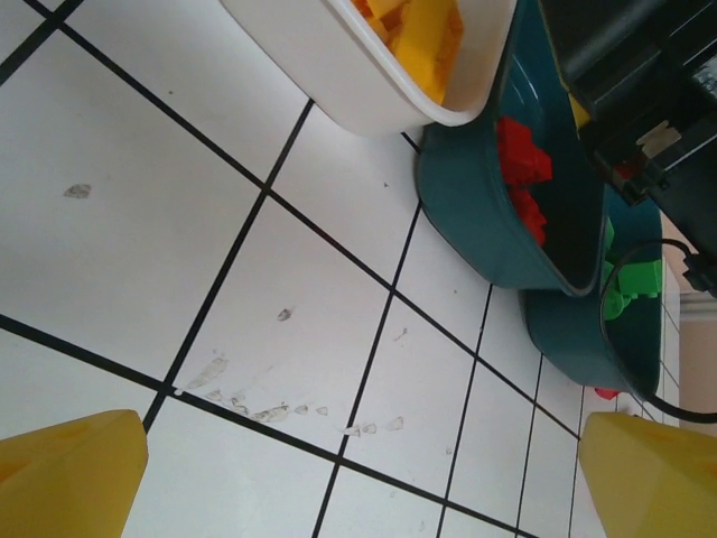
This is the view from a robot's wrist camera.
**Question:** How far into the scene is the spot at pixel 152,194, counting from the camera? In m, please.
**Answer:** Roughly 0.176 meters

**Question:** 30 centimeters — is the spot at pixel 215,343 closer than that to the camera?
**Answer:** Yes

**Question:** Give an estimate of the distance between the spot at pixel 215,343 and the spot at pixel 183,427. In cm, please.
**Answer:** Roughly 3.5 centimeters

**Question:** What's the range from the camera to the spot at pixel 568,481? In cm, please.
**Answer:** Roughly 40.7 centimeters

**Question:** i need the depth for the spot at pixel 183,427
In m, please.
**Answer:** Roughly 0.175 meters

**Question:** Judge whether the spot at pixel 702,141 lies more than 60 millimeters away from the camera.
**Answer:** Yes

